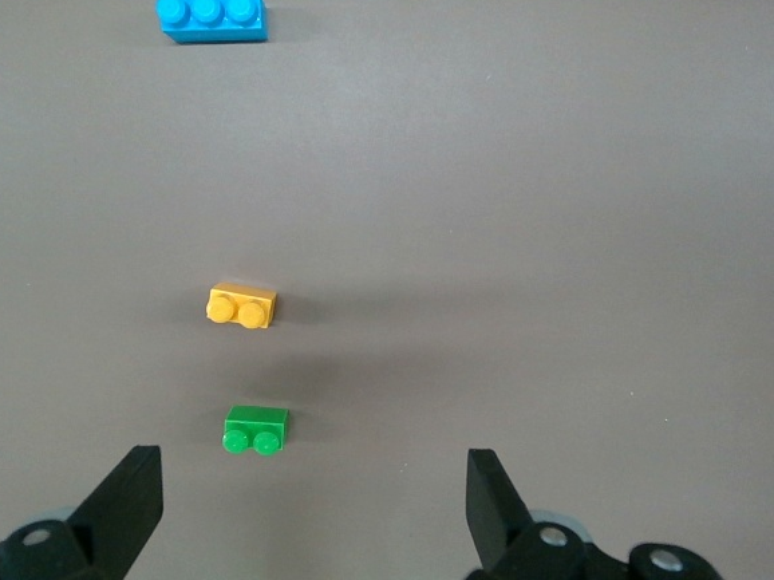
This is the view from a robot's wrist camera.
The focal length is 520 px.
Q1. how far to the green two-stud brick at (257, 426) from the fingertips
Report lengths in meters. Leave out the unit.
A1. 0.407

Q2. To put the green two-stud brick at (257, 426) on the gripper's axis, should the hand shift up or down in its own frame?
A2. down

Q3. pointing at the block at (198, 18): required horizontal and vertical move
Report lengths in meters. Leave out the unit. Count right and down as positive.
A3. (-0.129, -0.260)

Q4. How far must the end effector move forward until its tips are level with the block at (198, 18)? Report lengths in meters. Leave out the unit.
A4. 0.334

